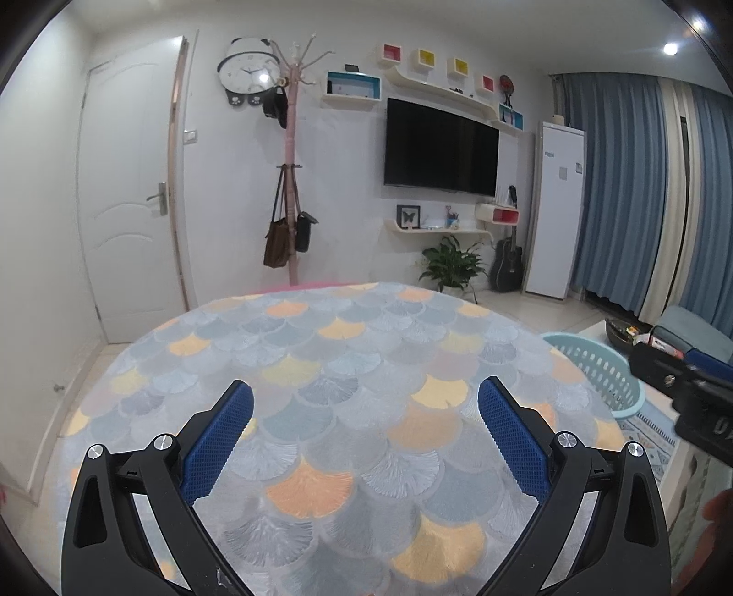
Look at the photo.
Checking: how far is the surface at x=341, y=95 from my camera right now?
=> approx. 1.39 m
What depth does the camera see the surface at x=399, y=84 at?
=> approx. 1.50 m
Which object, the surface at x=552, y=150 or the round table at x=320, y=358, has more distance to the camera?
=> the surface at x=552, y=150
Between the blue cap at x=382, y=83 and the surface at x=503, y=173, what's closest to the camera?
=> can't see any blue cap
